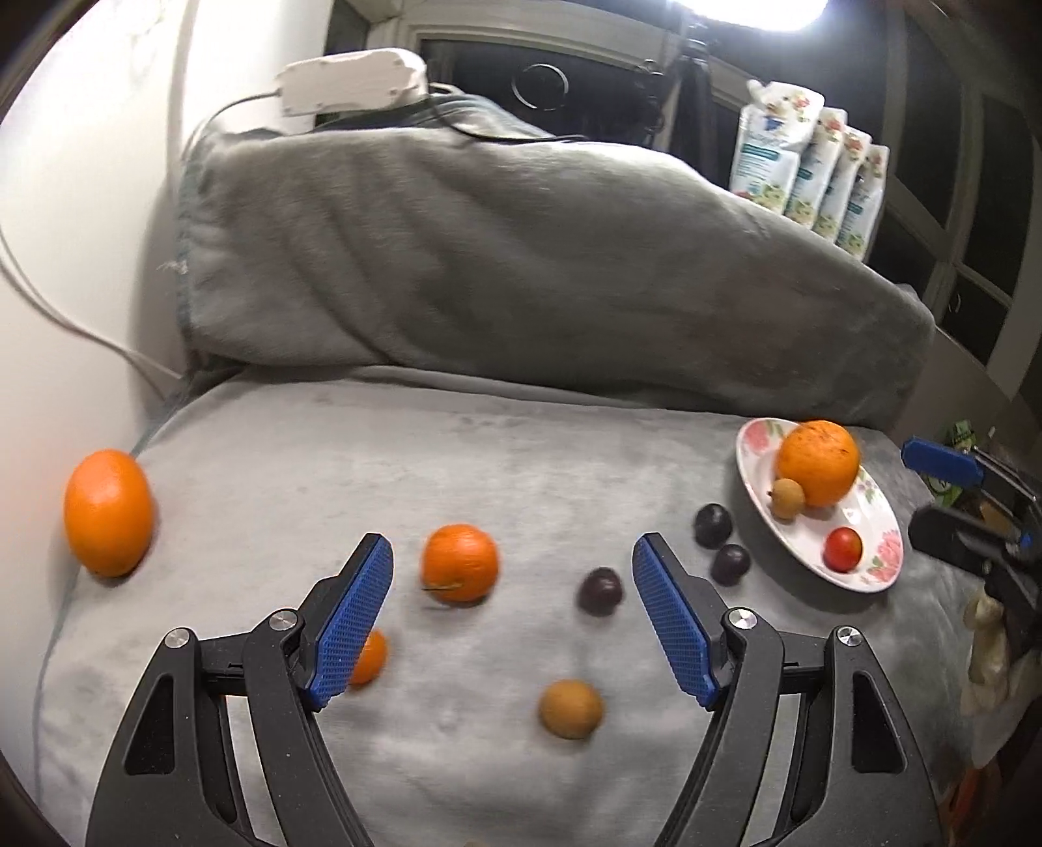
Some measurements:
To grasp the small orange fruit at [461, 559], what opening width is needed?
3.4 cm

Distance, the small orange fruit at [461, 559] to the grey covered backrest at [594, 269]?
20.5 cm

I'd like the distance from the camera to the grey covered backrest.
25.5 cm

Can you see whether the large orange at [819, 454] or the small orange fruit at [461, 559] is farther from the camera?
The large orange

